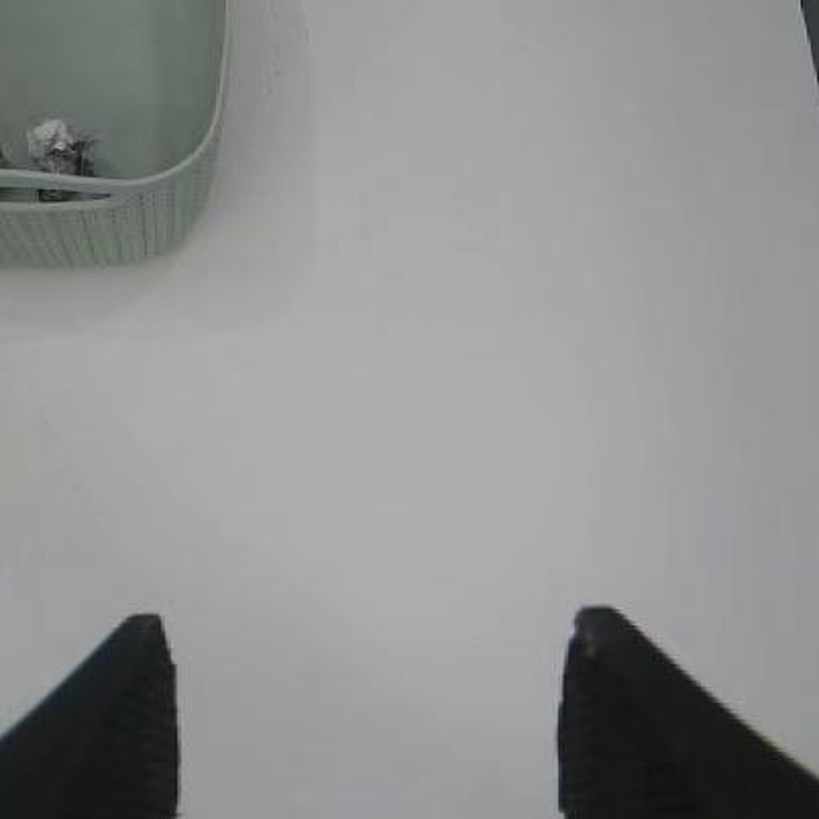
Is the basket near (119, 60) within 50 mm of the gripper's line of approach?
Nope
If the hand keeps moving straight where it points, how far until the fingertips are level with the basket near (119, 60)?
40.9 cm forward.
